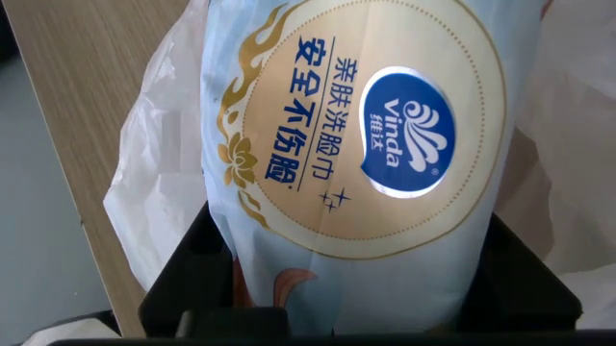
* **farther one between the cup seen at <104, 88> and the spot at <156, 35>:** No cup visible.
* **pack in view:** Yes.
